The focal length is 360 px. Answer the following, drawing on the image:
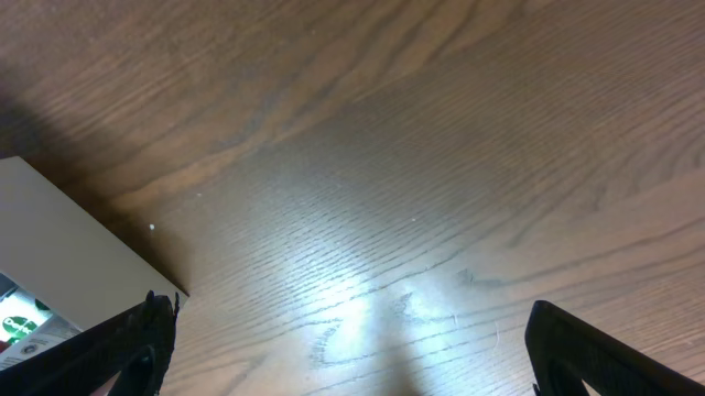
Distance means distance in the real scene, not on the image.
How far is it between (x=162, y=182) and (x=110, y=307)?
10.6 cm

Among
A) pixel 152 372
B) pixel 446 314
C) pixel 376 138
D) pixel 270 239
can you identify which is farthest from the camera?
pixel 446 314

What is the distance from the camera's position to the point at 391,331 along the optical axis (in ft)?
1.152

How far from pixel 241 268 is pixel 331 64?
0.197m

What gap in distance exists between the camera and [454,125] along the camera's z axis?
0.290 m

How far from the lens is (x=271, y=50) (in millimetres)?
274

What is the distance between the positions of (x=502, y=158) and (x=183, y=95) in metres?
0.266

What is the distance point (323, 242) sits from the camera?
1.057 feet

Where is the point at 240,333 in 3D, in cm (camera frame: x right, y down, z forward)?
(-10.8, 13.6, 35.3)

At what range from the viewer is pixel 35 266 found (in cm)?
24.7

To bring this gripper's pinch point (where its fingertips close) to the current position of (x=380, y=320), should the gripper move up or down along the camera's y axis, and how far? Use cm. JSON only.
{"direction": "down", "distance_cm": 8.6}

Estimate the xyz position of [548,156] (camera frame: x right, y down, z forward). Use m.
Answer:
(0.166, -0.033, 0.297)

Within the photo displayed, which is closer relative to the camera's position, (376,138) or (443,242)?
(376,138)

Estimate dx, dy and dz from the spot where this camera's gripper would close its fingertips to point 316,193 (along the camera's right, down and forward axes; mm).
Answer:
(-28, -38, 213)

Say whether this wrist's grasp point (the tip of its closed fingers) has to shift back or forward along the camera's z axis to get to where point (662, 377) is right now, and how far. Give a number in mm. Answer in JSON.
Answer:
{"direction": "back", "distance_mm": 36}

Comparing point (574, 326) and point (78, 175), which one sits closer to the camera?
point (574, 326)

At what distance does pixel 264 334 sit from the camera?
1.157ft

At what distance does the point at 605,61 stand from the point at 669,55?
48mm

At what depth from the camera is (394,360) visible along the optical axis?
1.186ft

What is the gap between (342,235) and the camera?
1.049 ft

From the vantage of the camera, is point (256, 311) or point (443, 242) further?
point (256, 311)

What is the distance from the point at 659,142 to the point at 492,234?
0.502 feet

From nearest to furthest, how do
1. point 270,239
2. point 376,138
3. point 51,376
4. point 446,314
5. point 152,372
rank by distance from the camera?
point 51,376 → point 152,372 → point 376,138 → point 270,239 → point 446,314

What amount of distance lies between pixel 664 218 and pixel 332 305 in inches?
12.15

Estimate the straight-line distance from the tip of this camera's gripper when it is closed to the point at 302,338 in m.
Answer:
0.284

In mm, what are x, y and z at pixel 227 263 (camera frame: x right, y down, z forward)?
(-112, 62, 329)

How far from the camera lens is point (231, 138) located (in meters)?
0.294
